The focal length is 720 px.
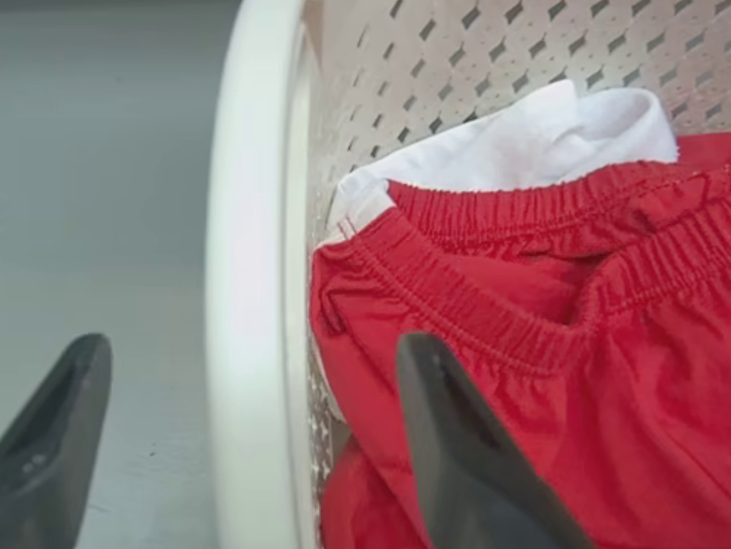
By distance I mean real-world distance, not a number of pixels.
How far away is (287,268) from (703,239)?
15.4 centimetres

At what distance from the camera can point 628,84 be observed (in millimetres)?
233

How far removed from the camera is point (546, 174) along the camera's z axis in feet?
0.76

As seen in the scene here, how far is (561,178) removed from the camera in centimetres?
23.2

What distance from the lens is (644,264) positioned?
0.21 m

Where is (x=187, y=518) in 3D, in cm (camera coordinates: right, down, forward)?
(-6.0, 8.3, 23.1)

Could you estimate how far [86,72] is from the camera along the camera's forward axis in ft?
0.91

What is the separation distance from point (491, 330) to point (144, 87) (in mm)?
172

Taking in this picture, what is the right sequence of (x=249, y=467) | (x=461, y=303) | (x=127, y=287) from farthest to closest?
(x=127, y=287) → (x=461, y=303) → (x=249, y=467)

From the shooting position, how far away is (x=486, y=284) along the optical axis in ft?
0.67

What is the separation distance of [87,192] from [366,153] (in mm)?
118

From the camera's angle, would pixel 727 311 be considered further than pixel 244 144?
Yes

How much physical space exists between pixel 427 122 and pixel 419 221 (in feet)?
0.10

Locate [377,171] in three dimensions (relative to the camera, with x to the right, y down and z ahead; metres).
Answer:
(0.003, -0.030, 0.216)

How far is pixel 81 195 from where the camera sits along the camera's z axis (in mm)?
261

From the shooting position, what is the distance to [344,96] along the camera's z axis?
0.585 ft

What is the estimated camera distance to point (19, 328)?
0.792 feet

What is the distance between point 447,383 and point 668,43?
166mm

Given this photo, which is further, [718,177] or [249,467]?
[718,177]

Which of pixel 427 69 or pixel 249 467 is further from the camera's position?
pixel 427 69

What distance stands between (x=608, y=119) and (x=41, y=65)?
20.9cm

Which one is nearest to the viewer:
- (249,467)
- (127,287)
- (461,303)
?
(249,467)

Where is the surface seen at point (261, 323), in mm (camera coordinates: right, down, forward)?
(-13, 6, 87)
